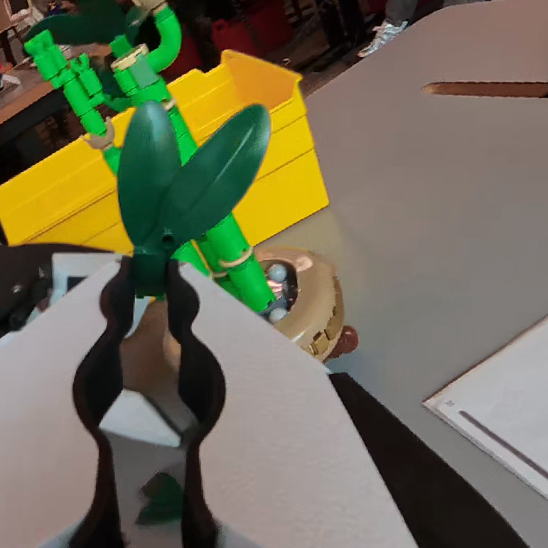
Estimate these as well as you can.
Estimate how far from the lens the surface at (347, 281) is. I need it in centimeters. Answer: about 37.8cm
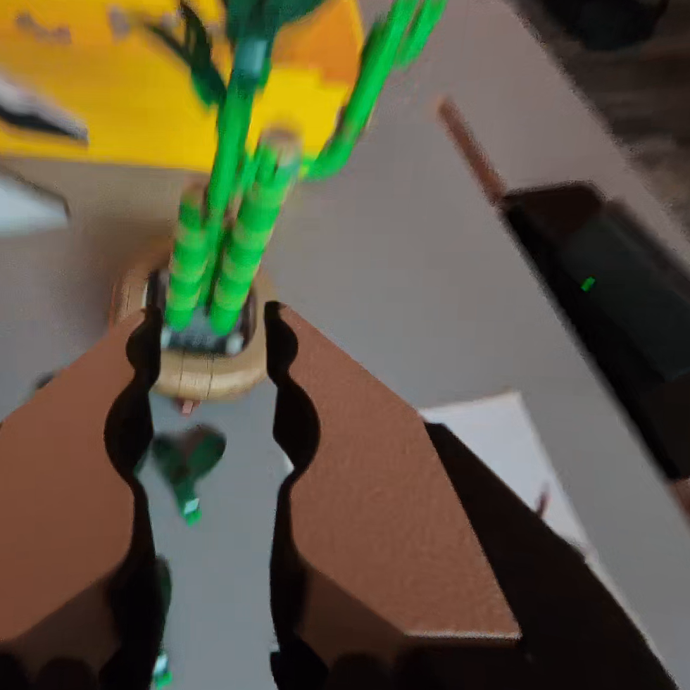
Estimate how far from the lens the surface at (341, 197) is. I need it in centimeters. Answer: about 46.2cm
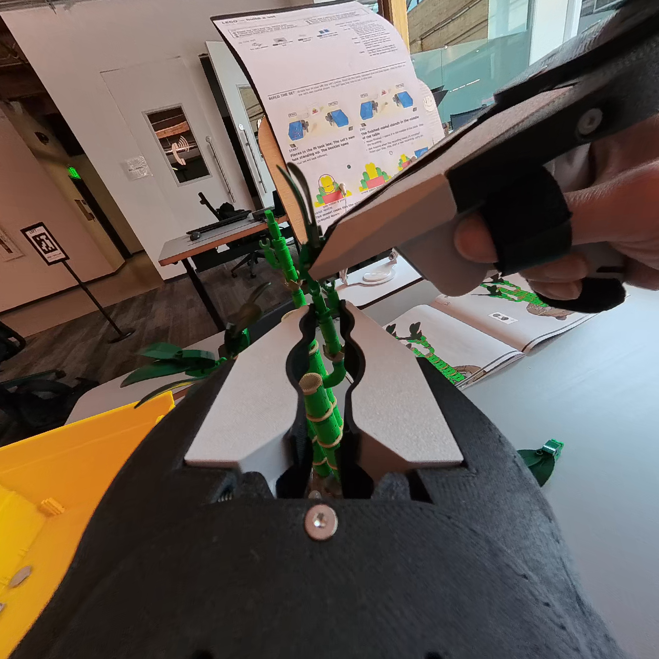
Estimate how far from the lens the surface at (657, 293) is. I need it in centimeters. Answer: about 36.7cm
